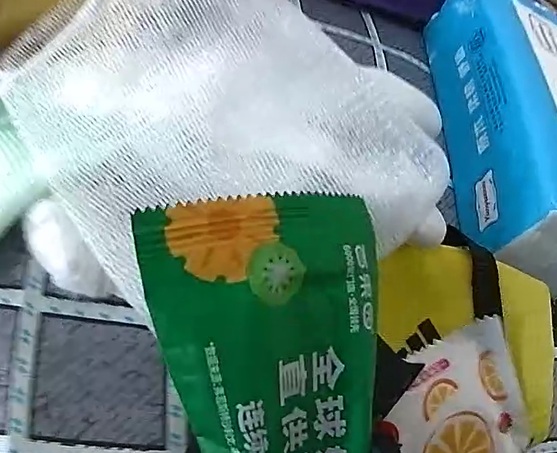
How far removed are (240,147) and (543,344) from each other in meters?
0.117

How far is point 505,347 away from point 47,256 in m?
0.136

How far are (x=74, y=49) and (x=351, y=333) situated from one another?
0.096 m

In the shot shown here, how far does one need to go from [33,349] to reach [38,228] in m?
0.032

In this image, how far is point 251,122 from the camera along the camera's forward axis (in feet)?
0.420

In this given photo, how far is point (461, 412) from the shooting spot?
132mm

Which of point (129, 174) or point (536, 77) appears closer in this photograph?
point (129, 174)

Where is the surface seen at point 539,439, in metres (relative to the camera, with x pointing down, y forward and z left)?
(0.069, 0.144, -0.090)

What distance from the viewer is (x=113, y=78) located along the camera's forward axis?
0.378 feet

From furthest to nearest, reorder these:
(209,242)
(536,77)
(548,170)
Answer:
(536,77), (548,170), (209,242)

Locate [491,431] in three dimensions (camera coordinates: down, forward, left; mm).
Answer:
(60, 134, -66)

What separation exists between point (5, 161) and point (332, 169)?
0.285ft

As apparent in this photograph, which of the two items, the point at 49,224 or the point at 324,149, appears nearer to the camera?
the point at 49,224

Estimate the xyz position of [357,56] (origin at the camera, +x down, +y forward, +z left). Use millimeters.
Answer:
(-84, 233, -37)

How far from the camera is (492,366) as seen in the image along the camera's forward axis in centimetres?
14.0

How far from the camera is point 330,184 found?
0.131 meters

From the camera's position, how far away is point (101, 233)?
0.357 feet

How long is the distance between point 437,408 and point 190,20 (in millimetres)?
125

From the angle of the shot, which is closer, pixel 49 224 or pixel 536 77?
pixel 49 224

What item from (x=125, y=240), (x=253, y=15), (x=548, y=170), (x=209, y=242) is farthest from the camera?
(x=548, y=170)

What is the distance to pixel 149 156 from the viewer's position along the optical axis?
11.8 centimetres

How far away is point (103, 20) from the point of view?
116 millimetres

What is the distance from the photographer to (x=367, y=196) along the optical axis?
13.5cm
